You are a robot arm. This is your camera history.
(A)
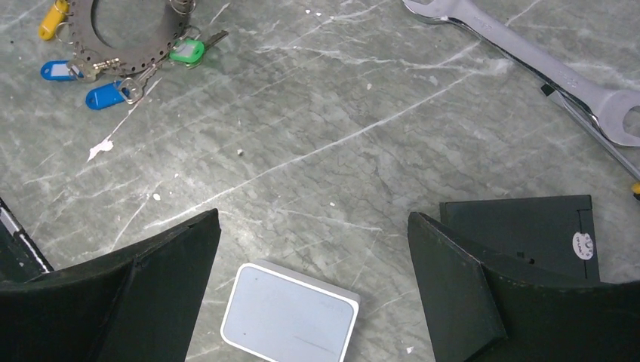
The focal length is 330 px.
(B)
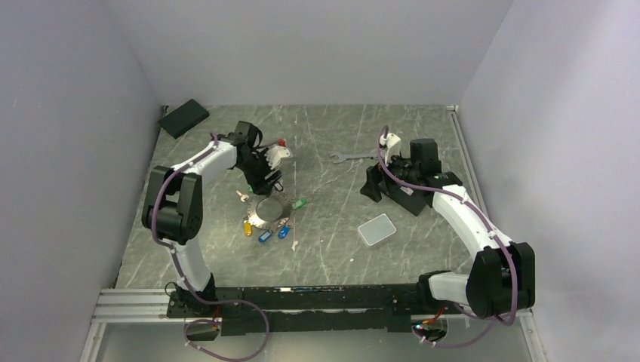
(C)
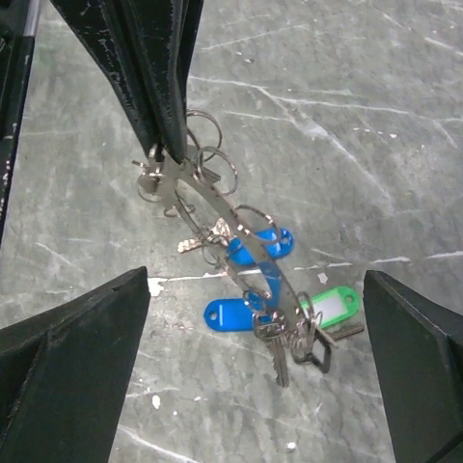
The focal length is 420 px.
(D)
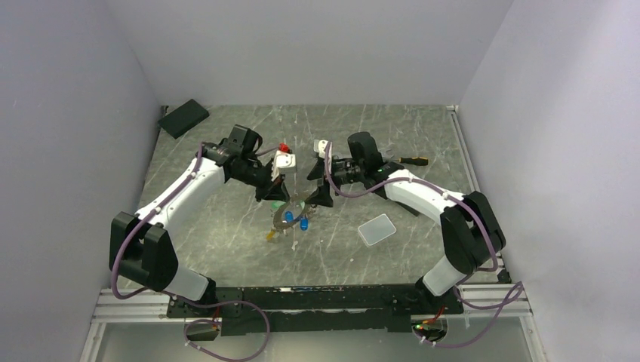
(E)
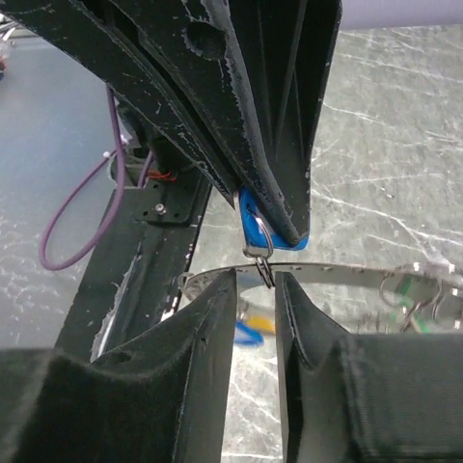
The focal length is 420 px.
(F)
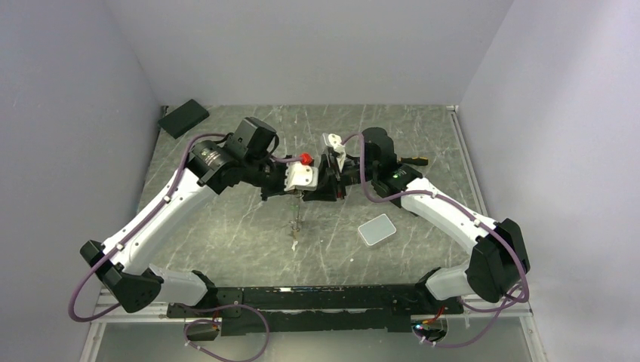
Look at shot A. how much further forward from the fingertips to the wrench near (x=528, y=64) 15.9 cm
